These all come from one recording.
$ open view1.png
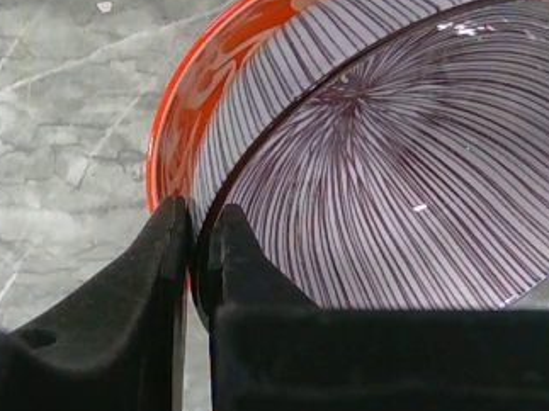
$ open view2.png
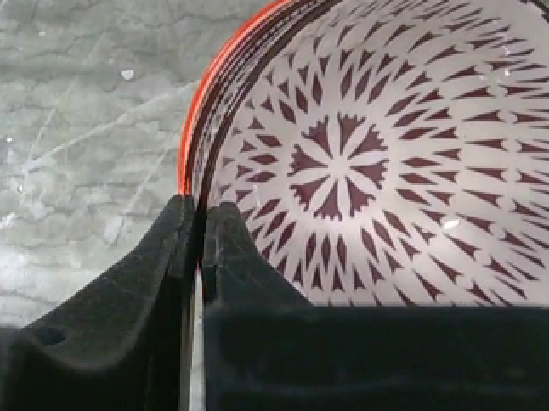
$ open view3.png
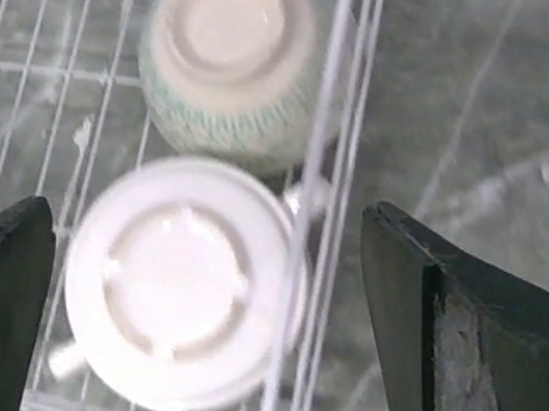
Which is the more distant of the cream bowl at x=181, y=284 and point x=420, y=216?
It would be point x=420, y=216.
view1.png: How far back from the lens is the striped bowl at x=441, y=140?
0.186 meters from the camera.
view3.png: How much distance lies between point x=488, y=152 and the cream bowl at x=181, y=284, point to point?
Looks like 0.185 meters.
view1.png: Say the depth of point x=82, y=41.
Roughly 0.204 meters from the viewpoint.
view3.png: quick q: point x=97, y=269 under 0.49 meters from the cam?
Yes
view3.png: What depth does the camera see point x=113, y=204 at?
It's 0.294 meters away.
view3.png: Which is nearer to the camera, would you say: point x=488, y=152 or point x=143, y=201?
Point x=143, y=201 is the nearer one.
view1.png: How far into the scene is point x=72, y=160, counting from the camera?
Approximately 0.222 meters.
